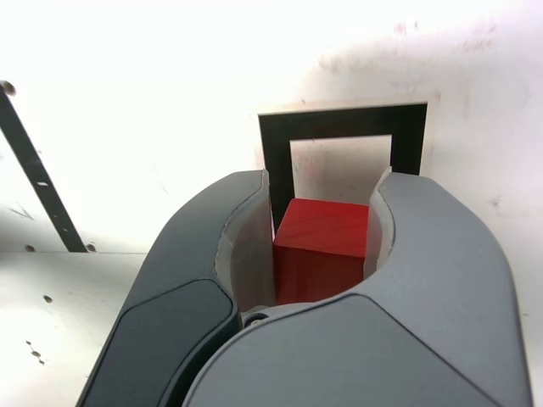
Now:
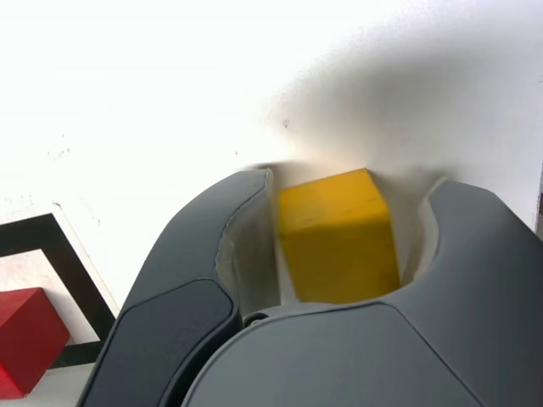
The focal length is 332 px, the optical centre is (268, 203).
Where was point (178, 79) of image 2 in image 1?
out of view
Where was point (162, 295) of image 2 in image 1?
on the gripper
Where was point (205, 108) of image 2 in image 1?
out of view
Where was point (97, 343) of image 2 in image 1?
hidden
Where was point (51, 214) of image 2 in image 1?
[426, 104]
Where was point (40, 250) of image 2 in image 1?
[390, 137]
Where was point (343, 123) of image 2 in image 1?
out of view
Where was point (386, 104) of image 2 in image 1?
out of view
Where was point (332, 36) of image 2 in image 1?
out of view
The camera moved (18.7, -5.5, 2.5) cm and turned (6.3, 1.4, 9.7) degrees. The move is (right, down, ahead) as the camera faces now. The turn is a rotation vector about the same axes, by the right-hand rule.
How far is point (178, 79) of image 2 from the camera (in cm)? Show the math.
In image 1: out of view, so can't triangulate
Estimated depth ≈ 13.7 cm
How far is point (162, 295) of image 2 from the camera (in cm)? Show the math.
In image 1: it moves with the camera, so can't triangulate
Estimated depth ≈ 7.2 cm
